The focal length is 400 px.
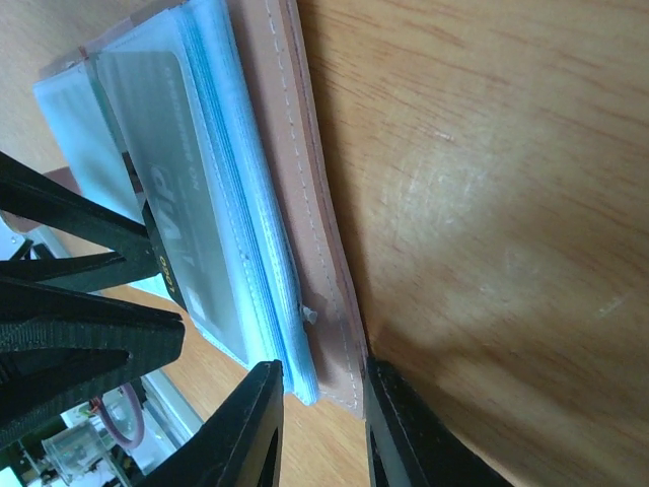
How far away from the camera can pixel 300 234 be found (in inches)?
3.32

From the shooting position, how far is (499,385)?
7.2cm

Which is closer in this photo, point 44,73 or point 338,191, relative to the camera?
point 338,191

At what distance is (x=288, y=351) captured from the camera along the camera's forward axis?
3.87 inches

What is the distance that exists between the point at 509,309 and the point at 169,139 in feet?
0.27

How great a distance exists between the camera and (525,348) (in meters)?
0.07

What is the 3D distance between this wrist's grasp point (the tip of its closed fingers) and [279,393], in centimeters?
1.2

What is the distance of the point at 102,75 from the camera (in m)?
0.12

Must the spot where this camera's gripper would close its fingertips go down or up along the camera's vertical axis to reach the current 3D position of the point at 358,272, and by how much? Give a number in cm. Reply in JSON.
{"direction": "up", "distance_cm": 2.7}

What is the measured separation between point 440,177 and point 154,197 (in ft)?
0.29

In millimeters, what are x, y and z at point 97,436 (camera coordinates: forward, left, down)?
(682, 387, 339)

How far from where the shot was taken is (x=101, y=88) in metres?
0.12

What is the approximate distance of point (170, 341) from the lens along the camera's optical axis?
0.11m

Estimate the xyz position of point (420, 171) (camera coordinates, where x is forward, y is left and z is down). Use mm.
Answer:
(65, -16, -11)

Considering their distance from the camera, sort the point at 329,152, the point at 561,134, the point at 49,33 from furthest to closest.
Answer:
the point at 49,33 → the point at 329,152 → the point at 561,134

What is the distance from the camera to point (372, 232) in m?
0.08

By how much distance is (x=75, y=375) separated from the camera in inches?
4.21

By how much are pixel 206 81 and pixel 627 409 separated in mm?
88

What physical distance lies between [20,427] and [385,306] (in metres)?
0.10

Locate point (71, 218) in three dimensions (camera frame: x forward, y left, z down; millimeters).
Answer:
(129, 82, -7)

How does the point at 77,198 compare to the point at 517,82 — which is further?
the point at 77,198

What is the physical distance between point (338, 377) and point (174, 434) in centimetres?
28.3

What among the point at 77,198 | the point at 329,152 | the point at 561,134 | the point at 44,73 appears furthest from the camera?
the point at 44,73

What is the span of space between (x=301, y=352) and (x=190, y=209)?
0.05 metres

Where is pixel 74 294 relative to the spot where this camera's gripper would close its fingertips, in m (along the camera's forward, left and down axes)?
(0.001, 0.061, -0.021)

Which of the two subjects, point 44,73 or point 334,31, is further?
point 44,73

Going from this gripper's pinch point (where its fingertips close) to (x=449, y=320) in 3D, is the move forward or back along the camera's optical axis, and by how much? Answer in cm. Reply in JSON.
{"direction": "back", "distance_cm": 2.2}
